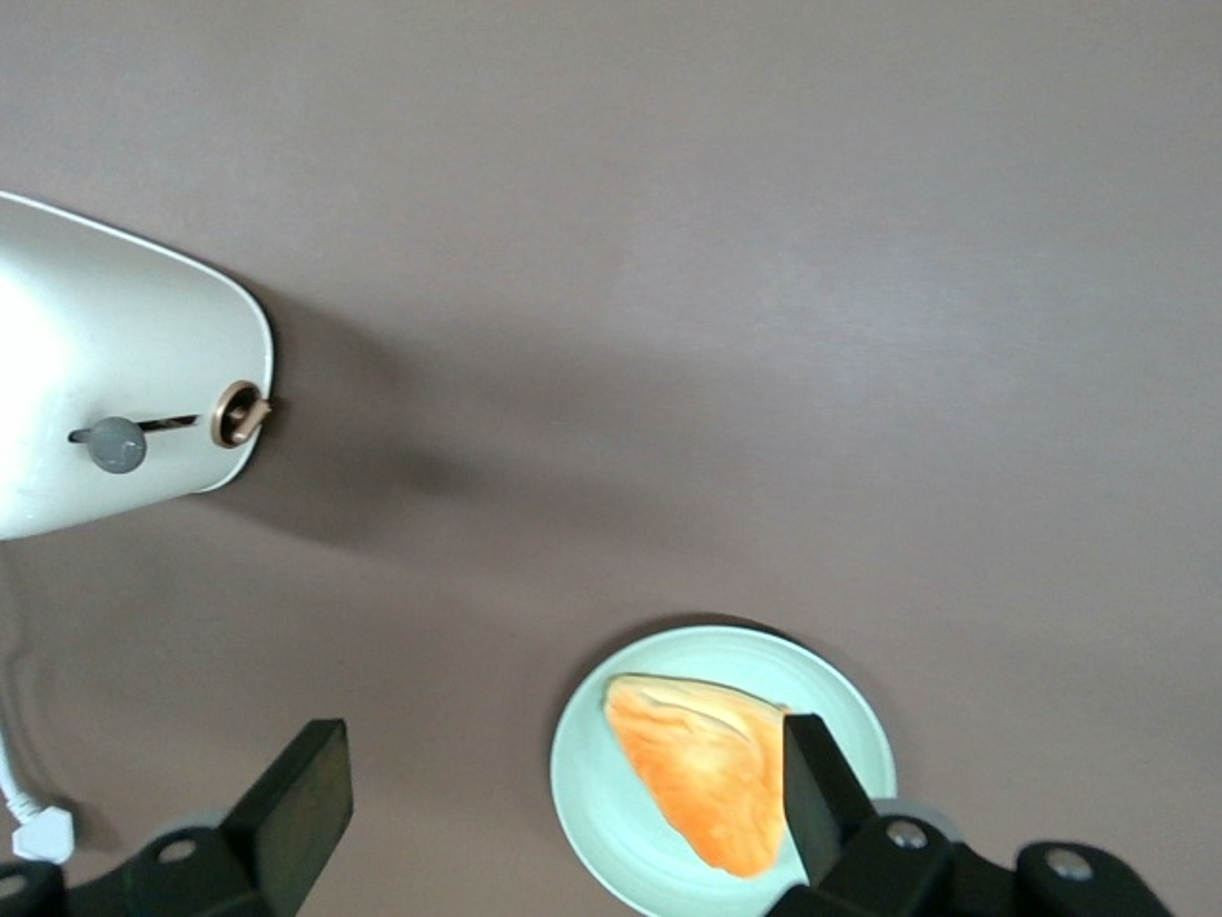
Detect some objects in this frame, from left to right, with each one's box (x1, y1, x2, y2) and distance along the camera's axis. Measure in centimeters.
- white power plug: [11, 806, 74, 864]; 49.6 cm
- light green plate: [550, 625, 897, 917]; 45.4 cm
- bread slice: [603, 674, 785, 877]; 40.9 cm

